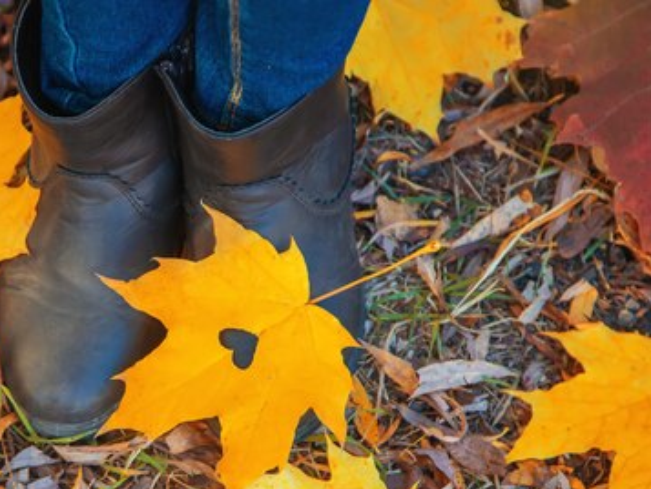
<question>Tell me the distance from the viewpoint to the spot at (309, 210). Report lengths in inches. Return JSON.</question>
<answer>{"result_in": 34.4}</answer>
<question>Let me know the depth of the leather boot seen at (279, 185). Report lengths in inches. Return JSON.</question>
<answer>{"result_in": 33.6}</answer>
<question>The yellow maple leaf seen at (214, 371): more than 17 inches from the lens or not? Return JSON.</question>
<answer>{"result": true}</answer>
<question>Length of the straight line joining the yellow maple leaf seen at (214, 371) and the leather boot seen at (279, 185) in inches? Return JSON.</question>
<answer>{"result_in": 4.4}</answer>
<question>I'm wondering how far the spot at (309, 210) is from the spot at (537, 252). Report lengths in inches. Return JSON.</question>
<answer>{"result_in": 7.0}</answer>
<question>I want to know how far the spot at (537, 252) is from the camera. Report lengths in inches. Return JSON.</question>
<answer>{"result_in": 37.8}</answer>
